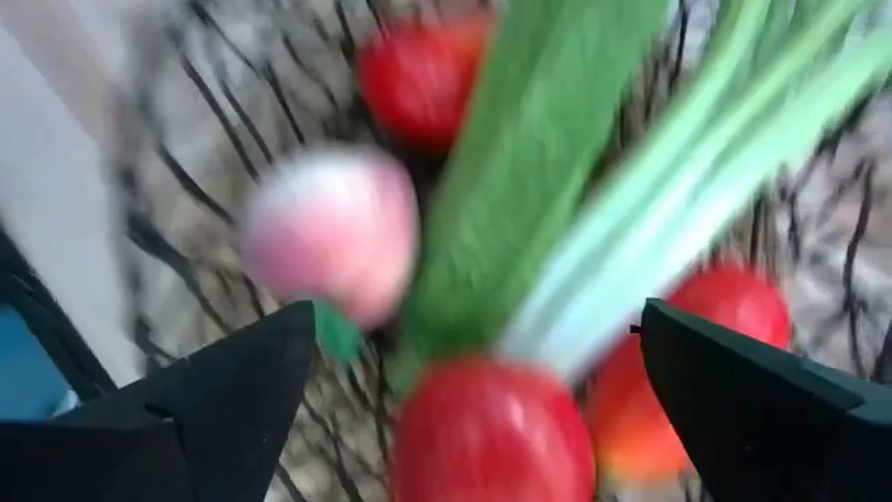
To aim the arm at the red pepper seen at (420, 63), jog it twenty-two millimetres to the left and sixty-four millimetres up.
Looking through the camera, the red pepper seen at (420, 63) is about one hundred ninety-eight millimetres away.
